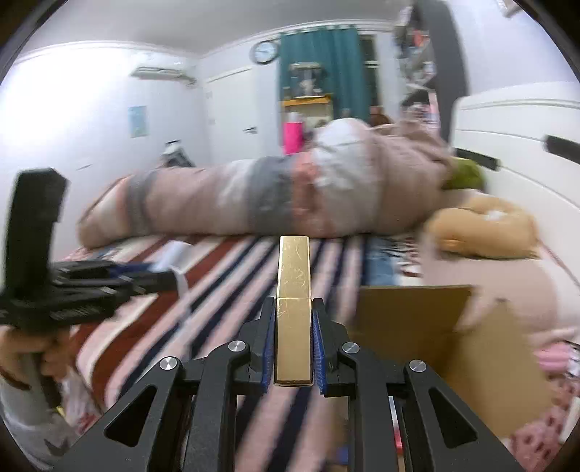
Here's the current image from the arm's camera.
Between the cardboard box at pixel [410, 320] and the gold bar at pixel [294, 312], what's the distance in cm?
Answer:
16.4 cm.
Quick one: the gold bar at pixel [294, 312] nearer the lens than the surface at [306, 416]? Write 1 for yes and 0 for no.
Answer:
1
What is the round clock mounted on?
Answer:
The back wall
How distant is the surface at [306, 416] from the surface at [188, 88] in cm?
Answer:
380.3 cm.
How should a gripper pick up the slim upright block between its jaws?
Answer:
Close the jaws gently on its two long sides and keep it level so it doesn't slip or twist.
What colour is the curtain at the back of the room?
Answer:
The curtain is teal.
